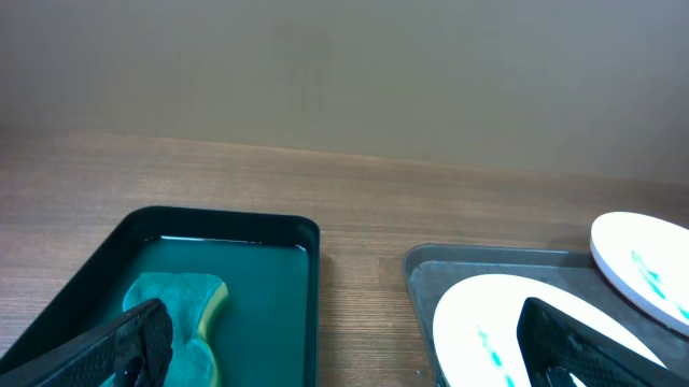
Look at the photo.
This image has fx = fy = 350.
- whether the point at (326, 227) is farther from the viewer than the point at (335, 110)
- Nope
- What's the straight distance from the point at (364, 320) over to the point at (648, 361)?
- roughly 26.3 cm
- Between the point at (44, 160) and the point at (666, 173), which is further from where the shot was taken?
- Probably the point at (666, 173).
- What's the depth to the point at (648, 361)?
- Its depth is about 6.2 cm.
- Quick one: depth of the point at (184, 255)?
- Maybe 34.7 cm.
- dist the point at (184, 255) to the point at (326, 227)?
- About 16.0 cm.
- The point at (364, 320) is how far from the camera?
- The camera is 30.9 cm from the point at (364, 320).
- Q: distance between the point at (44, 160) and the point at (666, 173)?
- Looks like 107.0 cm.
